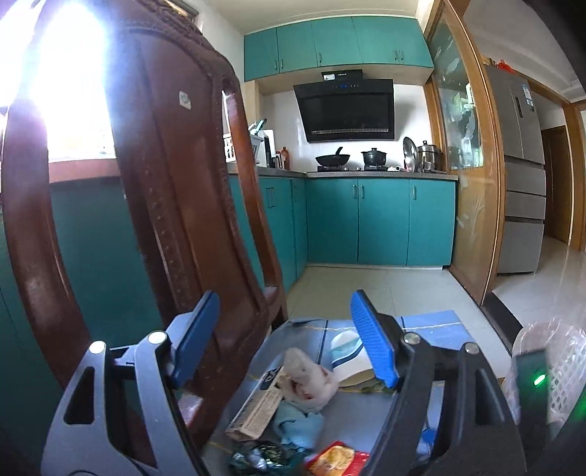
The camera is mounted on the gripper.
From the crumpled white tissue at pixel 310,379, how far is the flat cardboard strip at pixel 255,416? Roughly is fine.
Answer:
8 cm
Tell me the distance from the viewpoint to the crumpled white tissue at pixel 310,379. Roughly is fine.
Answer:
23 cm
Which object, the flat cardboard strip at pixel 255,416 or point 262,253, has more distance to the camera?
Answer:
Point 262,253
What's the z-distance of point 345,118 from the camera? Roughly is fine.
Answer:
186 cm
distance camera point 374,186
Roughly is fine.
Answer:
162 cm
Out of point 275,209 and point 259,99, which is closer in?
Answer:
Point 275,209
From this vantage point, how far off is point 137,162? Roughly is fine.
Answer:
16 cm
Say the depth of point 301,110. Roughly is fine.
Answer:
190 cm
